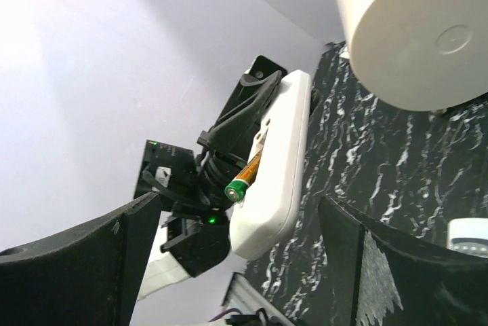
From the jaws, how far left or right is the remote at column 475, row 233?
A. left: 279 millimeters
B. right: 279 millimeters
B
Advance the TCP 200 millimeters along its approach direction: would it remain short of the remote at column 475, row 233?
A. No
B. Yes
A
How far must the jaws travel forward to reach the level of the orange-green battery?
5 millimeters.
